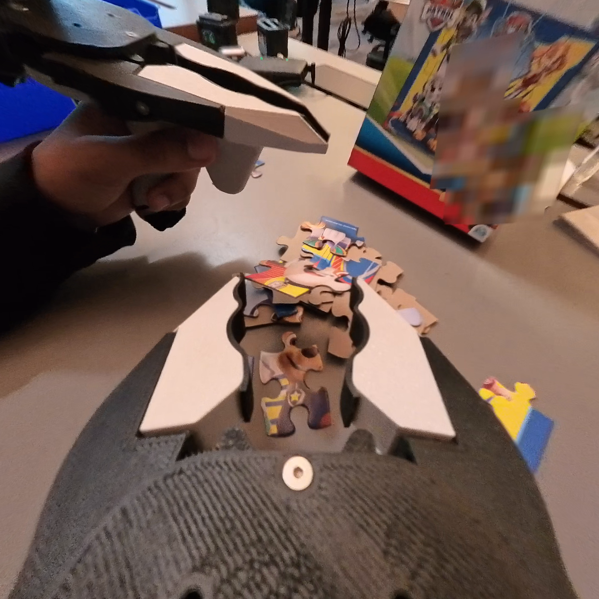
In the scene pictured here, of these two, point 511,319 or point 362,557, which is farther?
point 511,319

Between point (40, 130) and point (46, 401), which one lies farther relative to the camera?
point (40, 130)

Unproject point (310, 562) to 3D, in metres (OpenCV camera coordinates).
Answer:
(0.002, 0.041, 0.040)

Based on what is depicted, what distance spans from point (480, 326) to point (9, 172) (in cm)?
35.3

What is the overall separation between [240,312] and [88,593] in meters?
0.077

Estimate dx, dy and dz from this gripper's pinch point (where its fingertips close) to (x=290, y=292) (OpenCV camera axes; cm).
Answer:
(-0.5, 1.0, -0.4)

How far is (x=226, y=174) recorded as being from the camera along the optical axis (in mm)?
164

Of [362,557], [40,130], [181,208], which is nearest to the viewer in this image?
[362,557]

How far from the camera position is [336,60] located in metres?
0.567

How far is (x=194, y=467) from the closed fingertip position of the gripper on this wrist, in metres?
0.115

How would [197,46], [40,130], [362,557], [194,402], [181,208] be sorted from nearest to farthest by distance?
[362,557]
[194,402]
[197,46]
[181,208]
[40,130]

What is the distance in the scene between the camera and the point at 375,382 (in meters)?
0.073

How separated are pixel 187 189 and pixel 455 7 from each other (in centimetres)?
26.5

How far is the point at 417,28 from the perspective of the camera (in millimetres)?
227

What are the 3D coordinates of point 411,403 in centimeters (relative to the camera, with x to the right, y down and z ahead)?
(3.0, 2.8, 6.8)

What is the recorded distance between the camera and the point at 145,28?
139mm

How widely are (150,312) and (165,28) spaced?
2.373 ft

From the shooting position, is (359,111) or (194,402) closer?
(194,402)

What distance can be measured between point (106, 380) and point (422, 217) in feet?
1.103

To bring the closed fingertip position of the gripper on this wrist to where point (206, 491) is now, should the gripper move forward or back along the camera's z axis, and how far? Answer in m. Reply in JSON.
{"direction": "back", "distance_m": 0.105}

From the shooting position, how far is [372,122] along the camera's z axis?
0.279 metres

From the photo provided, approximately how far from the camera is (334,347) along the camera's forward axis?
19.2cm

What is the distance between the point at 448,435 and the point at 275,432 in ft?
0.424

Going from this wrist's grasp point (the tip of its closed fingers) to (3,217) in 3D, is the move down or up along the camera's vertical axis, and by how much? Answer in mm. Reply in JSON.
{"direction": "up", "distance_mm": 36}

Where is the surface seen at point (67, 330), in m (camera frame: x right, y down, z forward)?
(-0.183, 0.025, 0.198)

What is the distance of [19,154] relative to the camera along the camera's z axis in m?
0.160

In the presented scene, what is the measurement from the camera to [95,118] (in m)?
0.149
